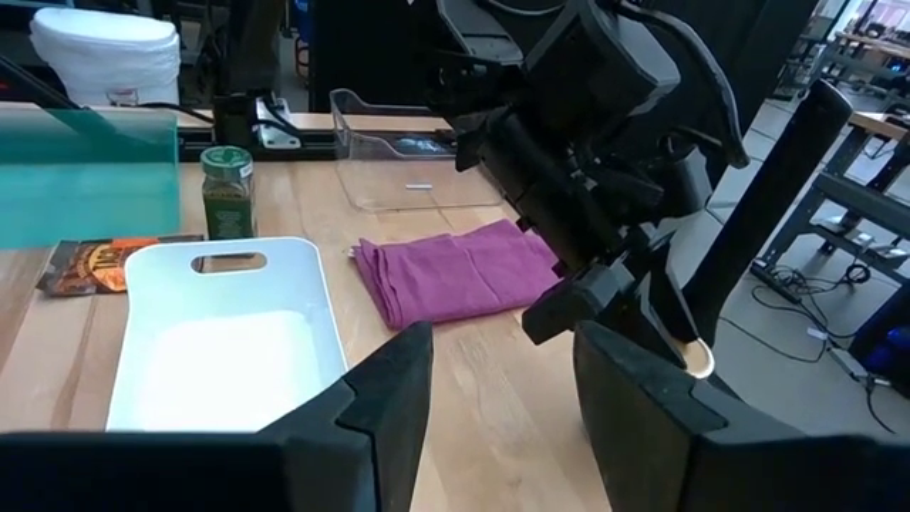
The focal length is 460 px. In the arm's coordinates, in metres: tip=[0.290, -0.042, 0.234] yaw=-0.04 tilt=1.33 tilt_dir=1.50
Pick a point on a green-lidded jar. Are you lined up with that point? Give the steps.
Green-lidded jar: at (225, 158)
Where the gripper would land, going straight down: below the image
Error right in the image ~ -0.214 m
Error up in the image ~ 0.328 m
Image right, in the arm's axes = (cos(yaw), sin(yaw)) = (cos(-0.04), sin(-0.04)) = (0.999, -0.040)
Image up, in the arm's axes = (-sin(yaw), cos(yaw)) = (0.040, 0.999)
Move = error right * image right + error up * image up = -0.214 * (0.999, -0.040) + 0.328 * (0.040, 0.999) = (-0.201, 0.336) m
Goal = tip + move = (0.290, -0.042) + (-0.201, 0.336) = (0.089, 0.294) m
Distance to move = sqrt((-0.201)**2 + 0.336**2) = 0.392 m
Lined up (within 0.02 m)? 0.392 >= 0.02, so no
